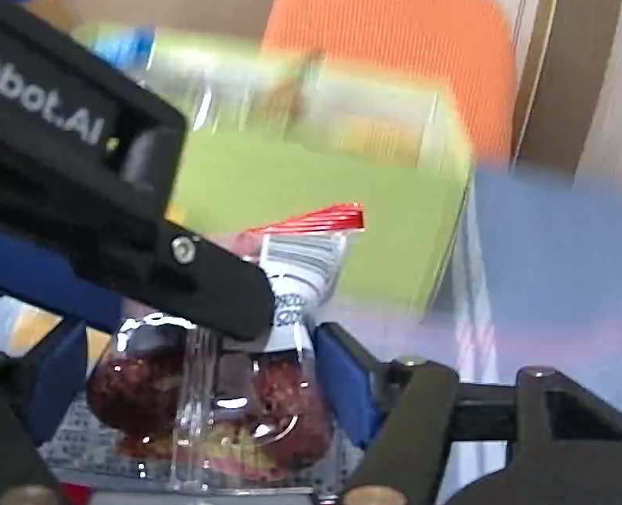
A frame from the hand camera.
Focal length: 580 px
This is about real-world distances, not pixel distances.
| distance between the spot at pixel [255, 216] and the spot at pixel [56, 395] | 220 mm |
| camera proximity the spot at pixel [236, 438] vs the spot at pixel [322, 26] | the spot at pixel [236, 438] |
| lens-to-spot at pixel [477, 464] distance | 256 mm |
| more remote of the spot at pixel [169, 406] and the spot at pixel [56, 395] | the spot at pixel [169, 406] |
